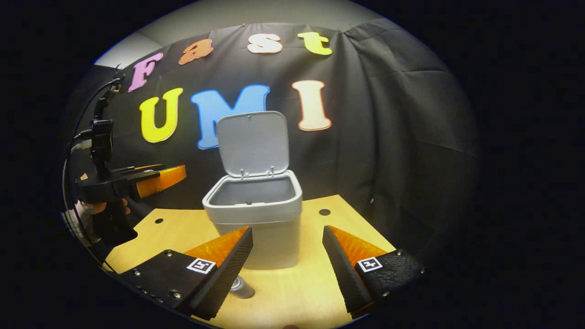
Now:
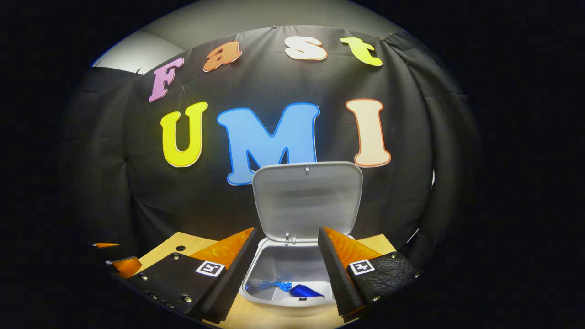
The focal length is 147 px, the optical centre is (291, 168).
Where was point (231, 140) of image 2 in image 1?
[201, 114]
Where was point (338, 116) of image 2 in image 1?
[285, 93]
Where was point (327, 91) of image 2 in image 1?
[278, 75]
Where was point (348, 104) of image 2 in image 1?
[294, 84]
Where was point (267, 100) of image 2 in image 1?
[230, 83]
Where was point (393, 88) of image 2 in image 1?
[339, 71]
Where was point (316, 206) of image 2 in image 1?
[259, 144]
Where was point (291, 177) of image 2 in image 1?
[239, 123]
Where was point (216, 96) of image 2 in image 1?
[190, 82]
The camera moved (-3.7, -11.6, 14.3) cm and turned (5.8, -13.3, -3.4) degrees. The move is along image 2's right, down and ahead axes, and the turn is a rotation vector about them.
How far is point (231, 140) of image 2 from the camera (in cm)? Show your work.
Match in image 1: (201, 114)
Lens distortion: too large to triangulate
Depth by eye ≈ 48.8 cm
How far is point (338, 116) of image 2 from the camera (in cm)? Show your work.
Match in image 1: (285, 93)
Lens distortion: too large to triangulate
Depth by eye ≈ 49.1 cm
